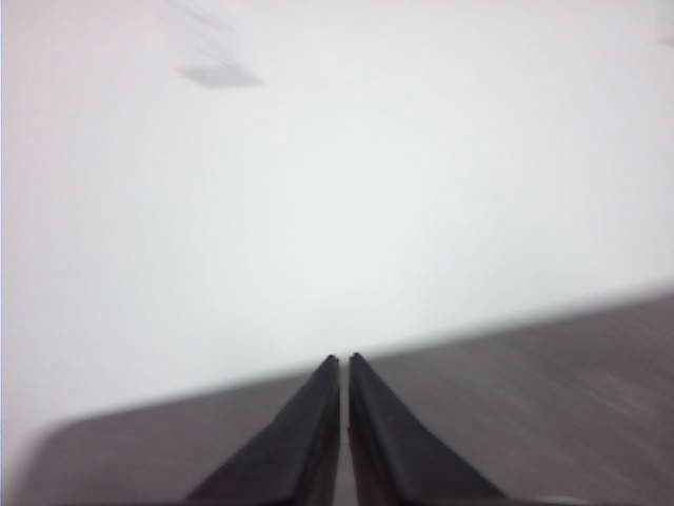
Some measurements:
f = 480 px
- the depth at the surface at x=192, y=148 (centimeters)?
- 65.1 cm
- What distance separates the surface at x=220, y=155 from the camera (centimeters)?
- 66.4 cm
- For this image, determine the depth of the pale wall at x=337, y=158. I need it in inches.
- 28.1 in
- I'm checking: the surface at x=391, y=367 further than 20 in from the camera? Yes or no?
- yes
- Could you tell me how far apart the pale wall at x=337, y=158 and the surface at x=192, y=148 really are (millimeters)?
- 206 mm
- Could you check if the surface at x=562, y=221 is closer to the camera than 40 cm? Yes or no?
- no
